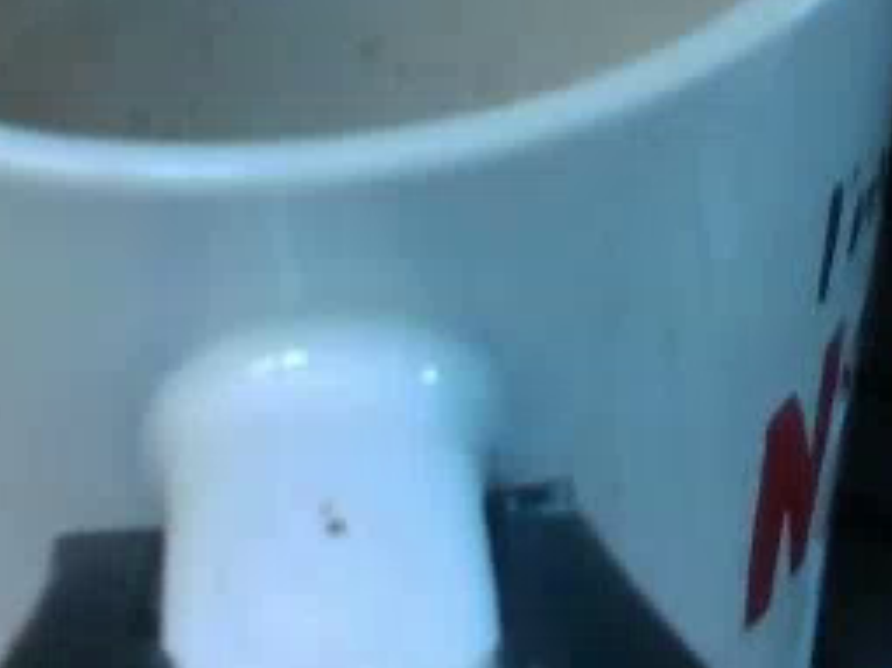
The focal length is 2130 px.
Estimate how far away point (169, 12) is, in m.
0.177
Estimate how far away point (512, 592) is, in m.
0.098
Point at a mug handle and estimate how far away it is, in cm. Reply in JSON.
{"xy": [320, 445], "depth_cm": 10.4}
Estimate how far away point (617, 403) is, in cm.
12.2
